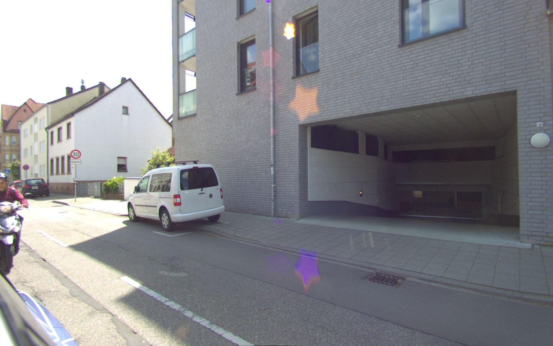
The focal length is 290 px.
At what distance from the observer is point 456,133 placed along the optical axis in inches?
564

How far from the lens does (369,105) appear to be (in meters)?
7.68

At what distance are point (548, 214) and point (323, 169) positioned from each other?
597cm

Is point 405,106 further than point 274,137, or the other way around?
point 274,137

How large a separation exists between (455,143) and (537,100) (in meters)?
13.4

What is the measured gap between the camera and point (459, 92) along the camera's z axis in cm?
638

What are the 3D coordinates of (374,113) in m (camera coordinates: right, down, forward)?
(2.80, -1.56, 7.84)

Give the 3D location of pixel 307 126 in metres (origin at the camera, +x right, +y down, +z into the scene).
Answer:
(1.19, -1.49, 9.61)

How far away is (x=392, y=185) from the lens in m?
19.2

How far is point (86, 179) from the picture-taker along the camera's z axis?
85.5 ft

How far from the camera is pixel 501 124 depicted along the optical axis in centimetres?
1202

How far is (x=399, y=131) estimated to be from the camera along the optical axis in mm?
13595

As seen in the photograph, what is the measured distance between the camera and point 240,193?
11.0m

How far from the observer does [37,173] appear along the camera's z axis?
120 feet

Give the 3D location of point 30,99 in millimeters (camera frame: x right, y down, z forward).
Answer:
(-53513, -15545, 63485)

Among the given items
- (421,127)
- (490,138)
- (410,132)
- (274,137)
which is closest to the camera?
(274,137)

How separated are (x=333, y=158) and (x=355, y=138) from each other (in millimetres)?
2309

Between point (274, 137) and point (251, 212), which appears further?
point (251, 212)

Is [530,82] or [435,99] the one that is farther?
[435,99]

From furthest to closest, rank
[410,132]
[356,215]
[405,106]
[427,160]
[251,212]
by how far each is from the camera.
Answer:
[427,160] → [410,132] → [356,215] → [251,212] → [405,106]

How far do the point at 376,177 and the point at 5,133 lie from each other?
73409 mm

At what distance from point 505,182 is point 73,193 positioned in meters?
31.3

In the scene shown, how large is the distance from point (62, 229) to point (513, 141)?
1753 cm
